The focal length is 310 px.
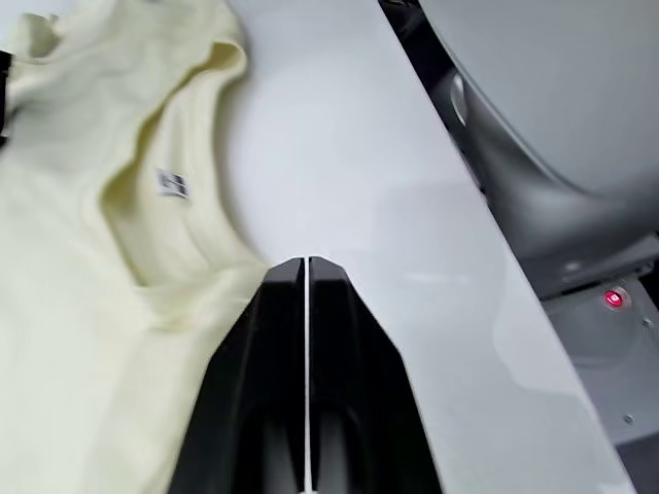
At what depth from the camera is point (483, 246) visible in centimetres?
14.5

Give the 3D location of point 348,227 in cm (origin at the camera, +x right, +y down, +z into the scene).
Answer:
(1.0, -1.7, 16.1)

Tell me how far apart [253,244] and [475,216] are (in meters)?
0.115

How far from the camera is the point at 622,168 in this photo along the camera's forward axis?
0.122 m

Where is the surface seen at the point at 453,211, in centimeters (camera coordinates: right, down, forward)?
(6.1, -2.4, 15.3)

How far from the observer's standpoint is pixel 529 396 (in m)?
0.123

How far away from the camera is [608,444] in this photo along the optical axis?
11.4cm

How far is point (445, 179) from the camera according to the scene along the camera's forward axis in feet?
0.520

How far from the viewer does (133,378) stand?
136 millimetres

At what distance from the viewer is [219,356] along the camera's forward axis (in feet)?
0.204

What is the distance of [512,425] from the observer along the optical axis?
0.121m

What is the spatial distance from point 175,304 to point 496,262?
0.149m

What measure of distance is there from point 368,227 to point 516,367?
0.291ft

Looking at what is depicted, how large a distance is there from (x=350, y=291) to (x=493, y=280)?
0.095 m

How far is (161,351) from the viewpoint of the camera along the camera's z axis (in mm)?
135

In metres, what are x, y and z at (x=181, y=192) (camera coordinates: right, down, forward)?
(-0.082, -0.038, 0.175)

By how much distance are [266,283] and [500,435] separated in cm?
11.1

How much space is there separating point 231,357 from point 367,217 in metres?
0.114
